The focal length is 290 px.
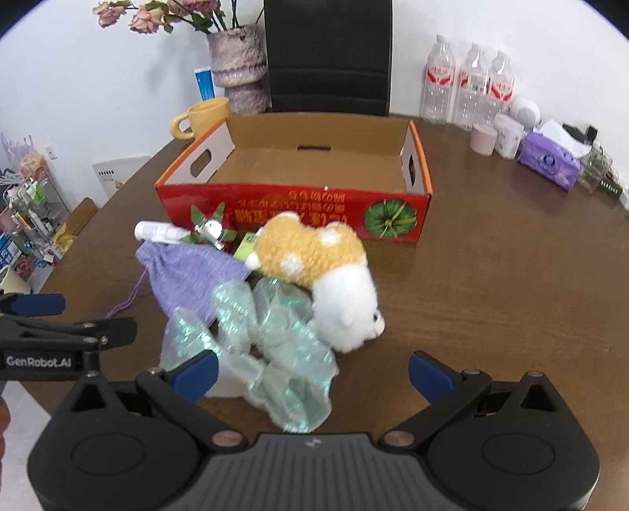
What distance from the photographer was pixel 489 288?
28.7cm

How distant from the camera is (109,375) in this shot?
24.4 centimetres

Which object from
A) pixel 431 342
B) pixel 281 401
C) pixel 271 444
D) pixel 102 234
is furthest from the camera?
pixel 102 234

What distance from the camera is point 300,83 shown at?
511 mm

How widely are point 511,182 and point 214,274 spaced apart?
0.513 meters

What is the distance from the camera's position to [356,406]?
8.85 inches

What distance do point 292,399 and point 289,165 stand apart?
1.226 ft

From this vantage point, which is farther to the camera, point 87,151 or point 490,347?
point 87,151

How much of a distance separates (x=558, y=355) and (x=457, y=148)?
0.440 metres

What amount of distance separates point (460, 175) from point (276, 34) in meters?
0.456

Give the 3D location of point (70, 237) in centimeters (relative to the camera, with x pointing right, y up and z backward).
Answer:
(-123.9, 23.6, -109.1)

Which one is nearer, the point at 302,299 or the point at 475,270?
the point at 302,299

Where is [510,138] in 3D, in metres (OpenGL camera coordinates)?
(0.398, 0.295, -0.442)

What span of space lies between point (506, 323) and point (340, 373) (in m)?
0.185

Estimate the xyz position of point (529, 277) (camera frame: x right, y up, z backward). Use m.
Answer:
(0.268, 0.008, -0.293)

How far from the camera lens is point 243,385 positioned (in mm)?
202

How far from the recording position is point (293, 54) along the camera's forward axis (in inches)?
18.13

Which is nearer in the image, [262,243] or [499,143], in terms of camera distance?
[262,243]

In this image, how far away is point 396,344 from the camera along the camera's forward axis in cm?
25.6

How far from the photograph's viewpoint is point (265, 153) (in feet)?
1.583

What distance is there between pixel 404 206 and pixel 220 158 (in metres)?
0.341

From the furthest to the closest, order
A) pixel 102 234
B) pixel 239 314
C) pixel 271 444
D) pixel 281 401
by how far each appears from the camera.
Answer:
1. pixel 102 234
2. pixel 239 314
3. pixel 281 401
4. pixel 271 444

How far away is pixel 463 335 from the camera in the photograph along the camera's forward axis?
0.256 meters
